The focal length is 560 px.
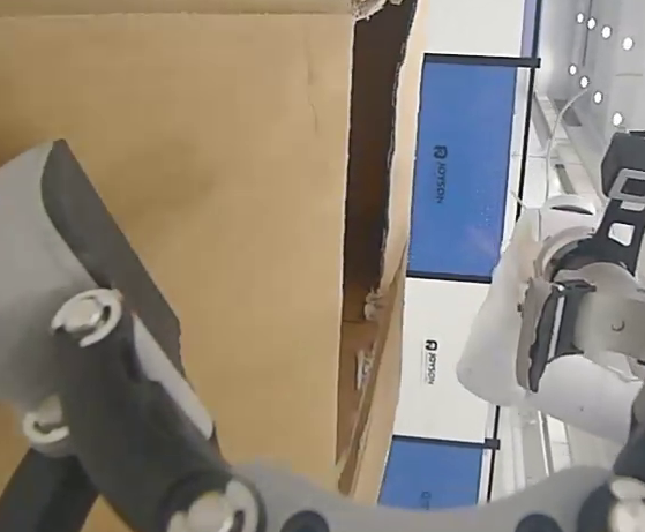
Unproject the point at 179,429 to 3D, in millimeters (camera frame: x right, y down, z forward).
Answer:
(-18, 21, 81)

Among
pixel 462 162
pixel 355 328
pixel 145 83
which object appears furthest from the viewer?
pixel 462 162

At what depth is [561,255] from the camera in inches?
16.10

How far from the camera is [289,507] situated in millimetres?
71

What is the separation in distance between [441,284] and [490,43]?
1.639 meters

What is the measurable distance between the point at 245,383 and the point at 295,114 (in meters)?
0.095

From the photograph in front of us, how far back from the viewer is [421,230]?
3.533 m

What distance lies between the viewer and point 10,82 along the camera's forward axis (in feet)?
0.459

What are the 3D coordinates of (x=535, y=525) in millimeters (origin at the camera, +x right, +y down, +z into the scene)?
(24, 29, 64)

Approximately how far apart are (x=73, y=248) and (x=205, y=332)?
0.102m

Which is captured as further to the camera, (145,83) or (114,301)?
(145,83)

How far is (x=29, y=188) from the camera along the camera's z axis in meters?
0.097

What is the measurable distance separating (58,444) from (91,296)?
22 mm

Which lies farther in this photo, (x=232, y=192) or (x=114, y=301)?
(x=232, y=192)

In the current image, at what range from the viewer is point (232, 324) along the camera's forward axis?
195 mm

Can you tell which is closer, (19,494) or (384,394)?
(19,494)

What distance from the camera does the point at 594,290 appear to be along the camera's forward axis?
0.338m

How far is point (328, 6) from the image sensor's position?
0.157 meters

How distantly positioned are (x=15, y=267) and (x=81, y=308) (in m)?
0.014

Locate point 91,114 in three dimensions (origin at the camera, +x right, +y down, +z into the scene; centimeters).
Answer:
(-5.9, -3.9, 14.8)

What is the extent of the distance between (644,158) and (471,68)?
2.834 metres

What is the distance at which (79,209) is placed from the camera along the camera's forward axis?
0.099 metres

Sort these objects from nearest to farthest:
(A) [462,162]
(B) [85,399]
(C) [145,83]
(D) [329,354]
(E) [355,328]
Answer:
(B) [85,399] < (C) [145,83] < (D) [329,354] < (E) [355,328] < (A) [462,162]
